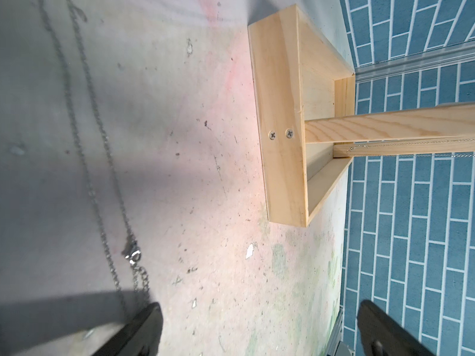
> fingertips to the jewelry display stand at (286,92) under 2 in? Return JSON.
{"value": false}
